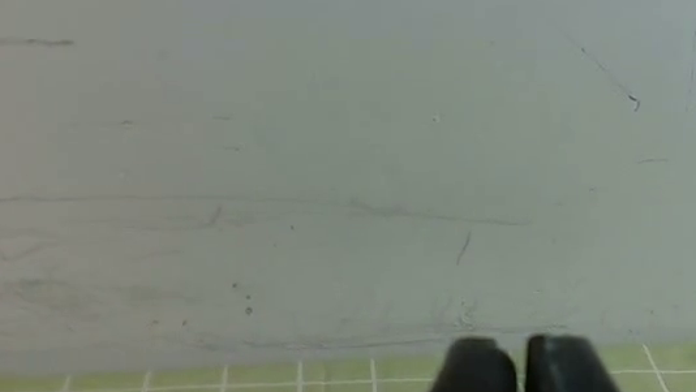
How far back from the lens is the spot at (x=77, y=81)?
28in.
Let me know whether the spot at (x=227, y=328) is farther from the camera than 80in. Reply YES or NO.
NO.
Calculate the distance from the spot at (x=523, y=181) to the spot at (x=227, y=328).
8in.
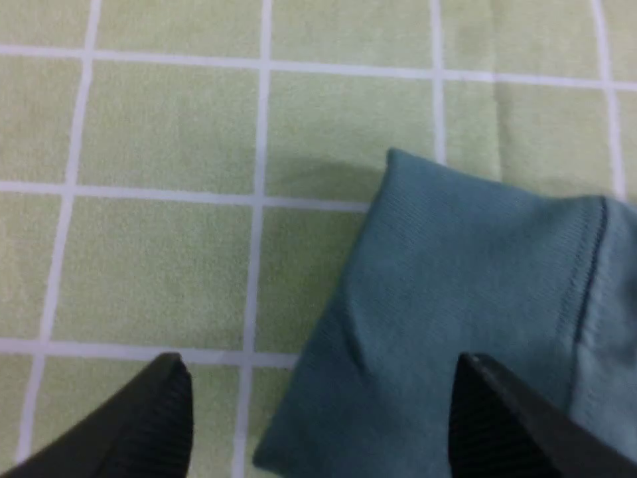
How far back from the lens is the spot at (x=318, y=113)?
6in.
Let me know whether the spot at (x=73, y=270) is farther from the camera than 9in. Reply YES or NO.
NO.
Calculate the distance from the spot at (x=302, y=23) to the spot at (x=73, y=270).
4in.
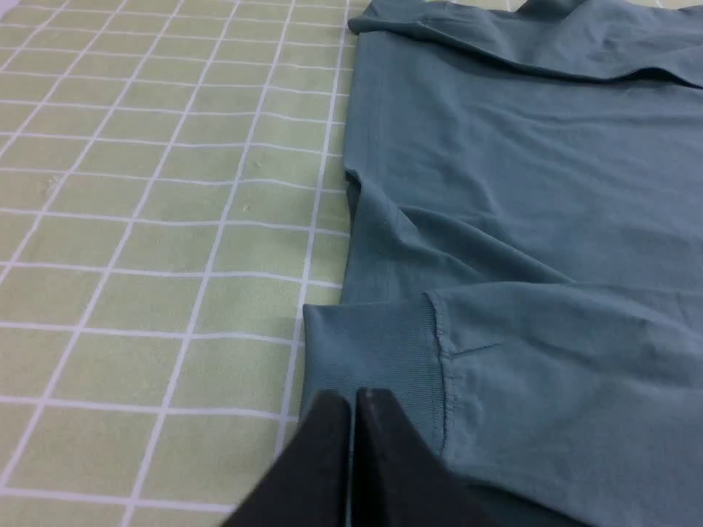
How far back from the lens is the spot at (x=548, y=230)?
13in.
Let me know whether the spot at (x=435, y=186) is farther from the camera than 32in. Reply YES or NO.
NO.
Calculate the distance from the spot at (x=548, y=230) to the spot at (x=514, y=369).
3in.
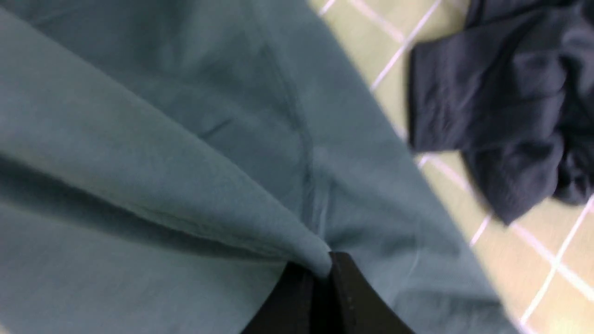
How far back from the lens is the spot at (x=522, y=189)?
9in.
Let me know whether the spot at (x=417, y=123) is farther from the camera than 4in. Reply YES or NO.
YES.
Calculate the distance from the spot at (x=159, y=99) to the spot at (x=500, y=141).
7in.
